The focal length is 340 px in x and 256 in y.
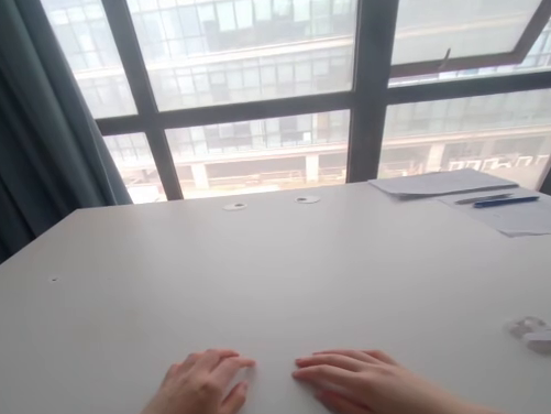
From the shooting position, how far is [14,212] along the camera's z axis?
3.997 feet

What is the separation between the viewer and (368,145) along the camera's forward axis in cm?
147.2

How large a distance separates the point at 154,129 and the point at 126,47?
0.307 m

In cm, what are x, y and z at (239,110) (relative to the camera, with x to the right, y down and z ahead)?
(-14.3, -44.1, 142.7)

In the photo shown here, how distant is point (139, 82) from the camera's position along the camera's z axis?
1.342 meters

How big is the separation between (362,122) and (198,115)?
1.947ft

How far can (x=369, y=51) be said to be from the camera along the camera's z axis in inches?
54.16

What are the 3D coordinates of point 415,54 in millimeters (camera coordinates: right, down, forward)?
(561, -792, 1786)

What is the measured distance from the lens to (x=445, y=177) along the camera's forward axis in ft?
3.430

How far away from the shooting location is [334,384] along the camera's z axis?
279mm

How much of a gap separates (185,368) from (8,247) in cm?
132.7

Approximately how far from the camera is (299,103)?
146.4cm

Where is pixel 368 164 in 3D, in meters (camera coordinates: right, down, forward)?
(0.356, -0.202, 1.522)

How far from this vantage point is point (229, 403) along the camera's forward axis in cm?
26.7

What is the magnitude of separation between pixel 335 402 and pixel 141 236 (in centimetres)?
87.2

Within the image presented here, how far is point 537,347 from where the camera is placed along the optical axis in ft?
1.180
